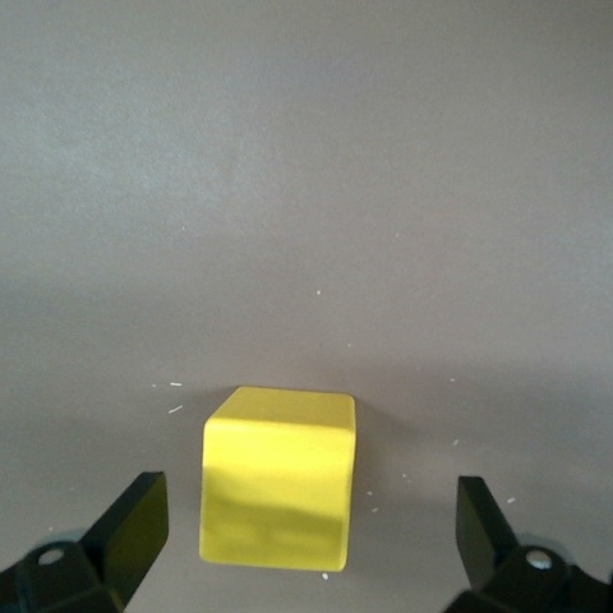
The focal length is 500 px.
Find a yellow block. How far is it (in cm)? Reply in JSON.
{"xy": [279, 479], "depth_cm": 15.9}
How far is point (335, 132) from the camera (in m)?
0.20
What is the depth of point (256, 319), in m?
0.20
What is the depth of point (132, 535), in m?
0.13
